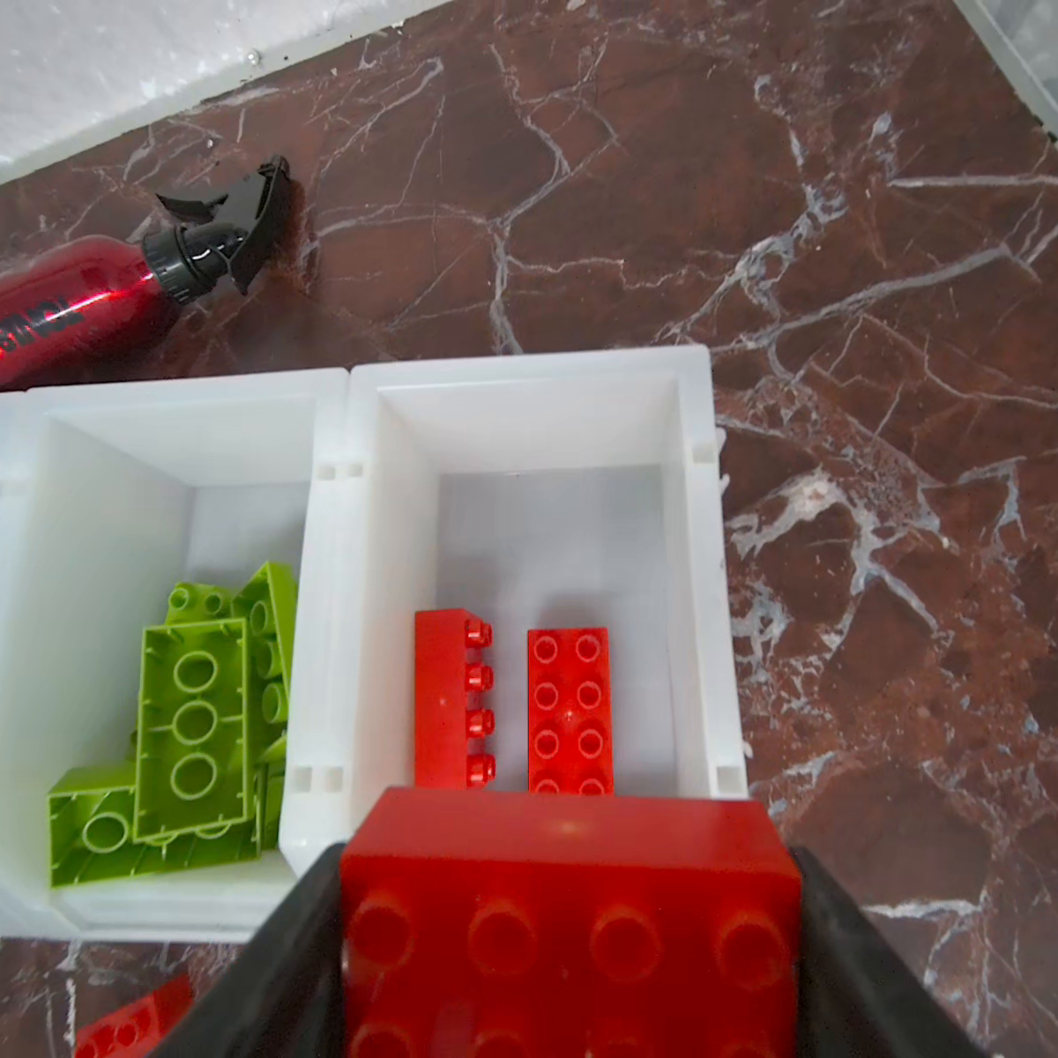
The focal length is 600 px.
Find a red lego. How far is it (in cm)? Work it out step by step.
Pixel: (571, 736)
Edge pixels: (528, 712), (610, 711)
Apparent span = √((610 − 528)² + (712 − 711)²) = 82 px
Real span ≈ 3.0 cm
Distance from the camera = focal length × real span ÷ apparent span = 600 × 3.0 ÷ 82 = 22.0 cm
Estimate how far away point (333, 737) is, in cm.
17.3
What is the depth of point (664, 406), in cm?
21.0
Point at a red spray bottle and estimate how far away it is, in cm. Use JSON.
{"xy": [95, 299], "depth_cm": 27.3}
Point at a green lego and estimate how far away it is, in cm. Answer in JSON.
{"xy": [195, 769], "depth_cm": 19.6}
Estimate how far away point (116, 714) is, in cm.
23.3
